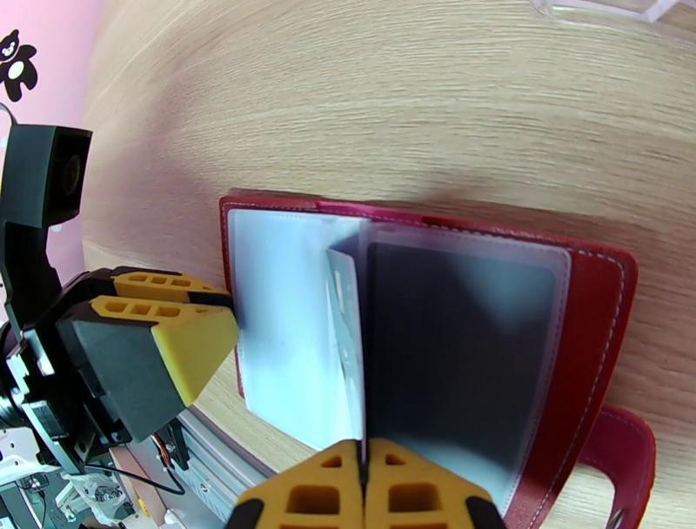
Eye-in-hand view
**Estimate depth: the sleeve seen at column 470, row 261. Use cm.**
8.5 cm.

**For my depth test, please say which of the point at column 199, row 45 and the point at column 252, row 493 is the farther object.**
The point at column 199, row 45.

**Depth reading at the point at column 269, row 236 in cm?**
13.2 cm.

